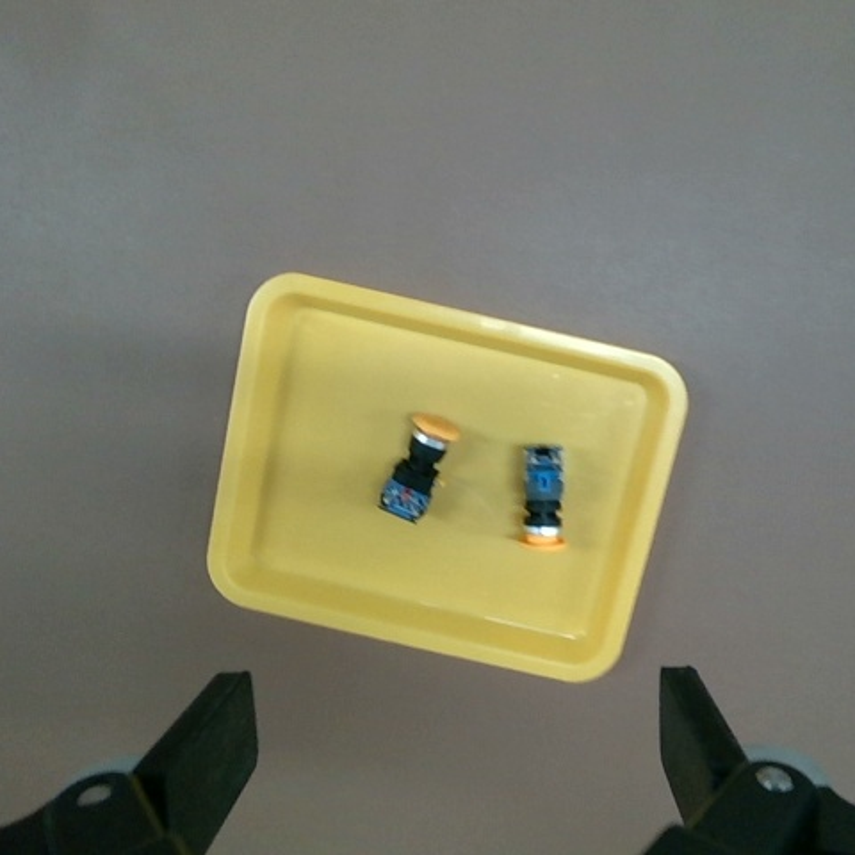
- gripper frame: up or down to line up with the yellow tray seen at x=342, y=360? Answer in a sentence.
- For pointing at the yellow tray seen at x=342, y=360, the required vertical shift in gripper coordinates is up.
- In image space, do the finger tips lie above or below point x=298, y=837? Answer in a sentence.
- The finger tips appear above point x=298, y=837 in the 2D image.
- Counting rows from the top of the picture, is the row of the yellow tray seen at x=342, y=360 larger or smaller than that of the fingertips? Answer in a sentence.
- The row number is smaller for the yellow tray seen at x=342, y=360.
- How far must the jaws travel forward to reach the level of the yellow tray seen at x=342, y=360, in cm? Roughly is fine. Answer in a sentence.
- Counting only the direction the gripper points, the yellow tray seen at x=342, y=360 is ahead of the jaw tips by 38 cm.
